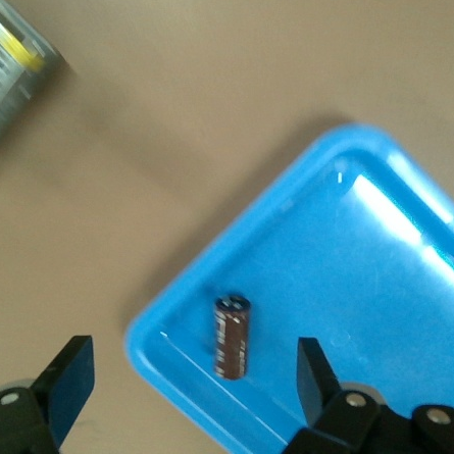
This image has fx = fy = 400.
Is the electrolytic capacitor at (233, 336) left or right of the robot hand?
The side of the gripper that the electrolytic capacitor at (233, 336) is on is the right.

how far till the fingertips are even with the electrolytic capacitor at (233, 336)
Depth-wise, along the approach, the electrolytic capacitor at (233, 336) lies in front of the fingers by 13.1 centimeters.

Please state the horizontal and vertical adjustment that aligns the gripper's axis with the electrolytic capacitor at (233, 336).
The sideways and vertical offset from the gripper's axis to the electrolytic capacitor at (233, 336) is 2.0 centimeters to the right and 4.2 centimeters down.

